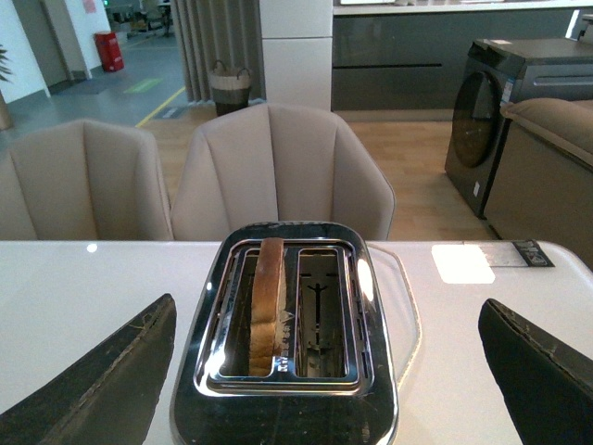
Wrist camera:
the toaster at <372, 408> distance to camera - 0.23m.
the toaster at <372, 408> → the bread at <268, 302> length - 0.10m.
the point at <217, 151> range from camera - 0.82m.
